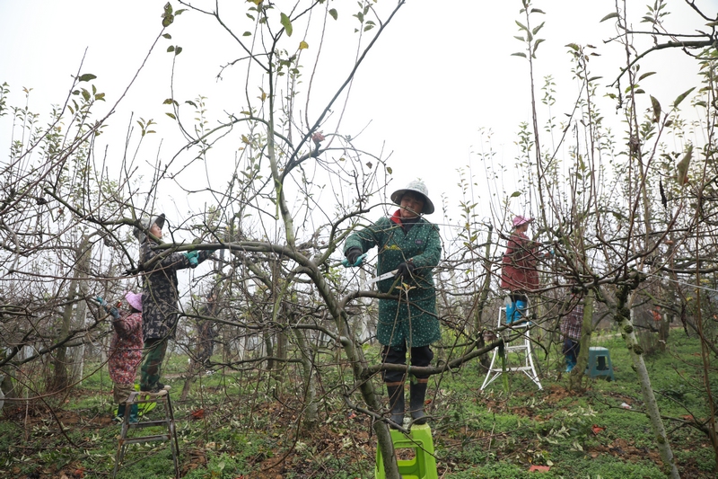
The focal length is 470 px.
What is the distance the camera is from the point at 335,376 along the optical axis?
4.98m

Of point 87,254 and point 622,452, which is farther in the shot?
point 87,254

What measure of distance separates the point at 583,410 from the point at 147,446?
3826mm

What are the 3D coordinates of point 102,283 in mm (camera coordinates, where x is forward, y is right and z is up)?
(4500, -2430, -417)

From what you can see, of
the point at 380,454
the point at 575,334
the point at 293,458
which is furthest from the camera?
the point at 575,334

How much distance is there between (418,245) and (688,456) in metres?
2.31

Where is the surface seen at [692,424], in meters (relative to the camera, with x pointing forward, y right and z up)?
(2.51, 1.77, -0.98)

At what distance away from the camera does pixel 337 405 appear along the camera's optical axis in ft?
15.1

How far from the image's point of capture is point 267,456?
371 centimetres

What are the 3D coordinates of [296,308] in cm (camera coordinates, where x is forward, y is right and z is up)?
(377, -50, -55)

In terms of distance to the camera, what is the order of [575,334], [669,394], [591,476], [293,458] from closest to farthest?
[591,476]
[293,458]
[669,394]
[575,334]

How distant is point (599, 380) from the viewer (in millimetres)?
5766

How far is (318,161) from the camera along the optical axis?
2.26 meters

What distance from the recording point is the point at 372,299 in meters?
4.93

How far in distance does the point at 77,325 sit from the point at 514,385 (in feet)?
19.3

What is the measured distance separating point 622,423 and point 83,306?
679 cm

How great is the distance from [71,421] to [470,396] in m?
4.35

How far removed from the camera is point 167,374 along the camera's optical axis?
8820 millimetres

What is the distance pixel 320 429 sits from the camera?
4160 mm

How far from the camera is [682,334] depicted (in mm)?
8508

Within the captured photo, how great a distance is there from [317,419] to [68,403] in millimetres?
3808

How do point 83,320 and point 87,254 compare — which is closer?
point 87,254

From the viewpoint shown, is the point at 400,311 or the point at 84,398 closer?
the point at 400,311
